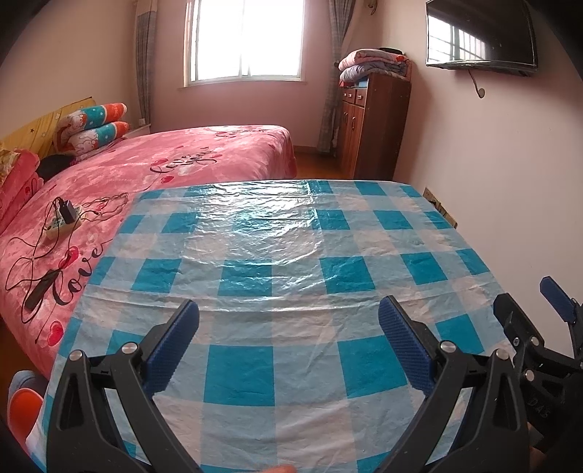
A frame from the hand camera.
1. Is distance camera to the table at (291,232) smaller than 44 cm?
Yes.
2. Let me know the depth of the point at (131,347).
Roughly 6.1 cm.
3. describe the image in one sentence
Two black robot grippers are held over an empty checkered tabletop in a bedroom, with a bed in a pinkish-red cover on the left, a window at the back, and a wooden cabinet and wall-mounted TV on the right.
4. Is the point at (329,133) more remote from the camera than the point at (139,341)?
Yes.
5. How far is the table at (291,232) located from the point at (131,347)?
Roughly 26.2 cm.
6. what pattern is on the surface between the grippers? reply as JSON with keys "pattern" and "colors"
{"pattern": "checkered", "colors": ["blue", "white"]}
